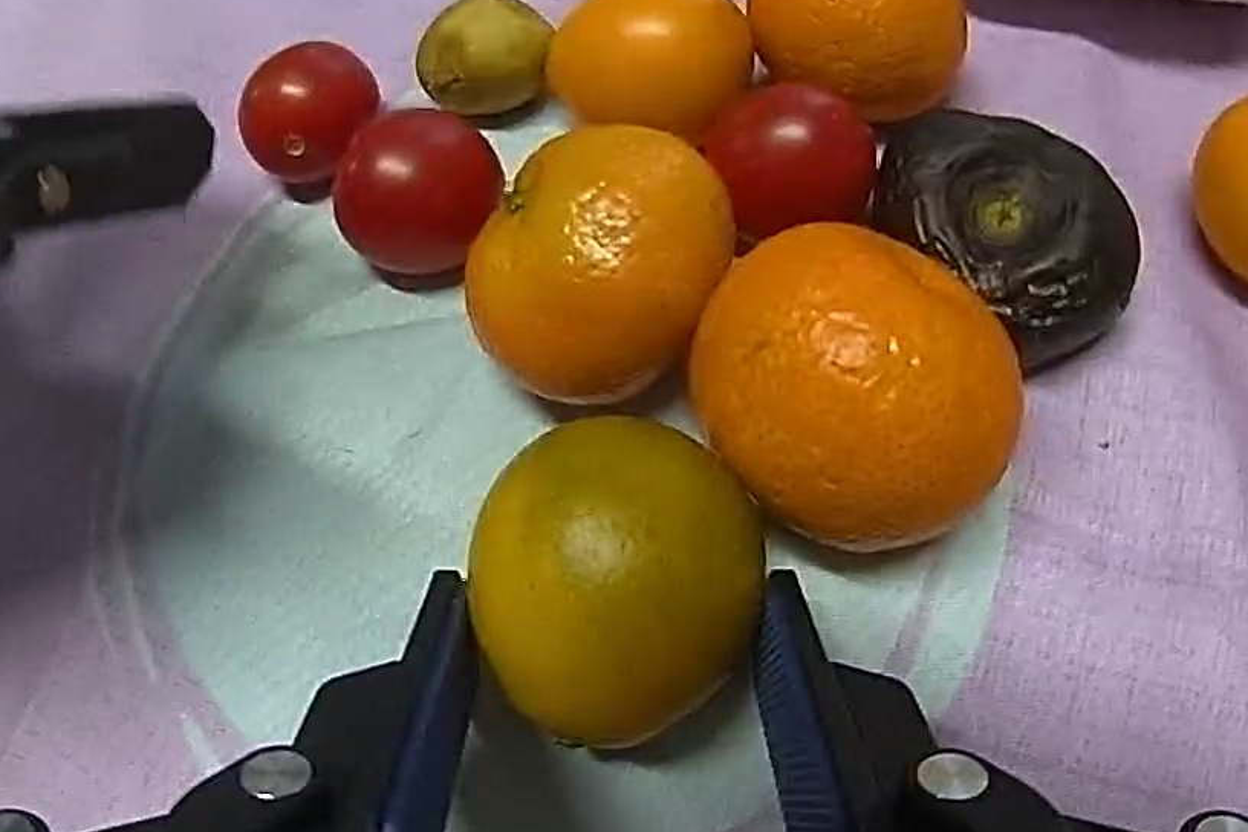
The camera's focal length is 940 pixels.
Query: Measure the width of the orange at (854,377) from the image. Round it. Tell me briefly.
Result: Somewhere near 4 centimeters.
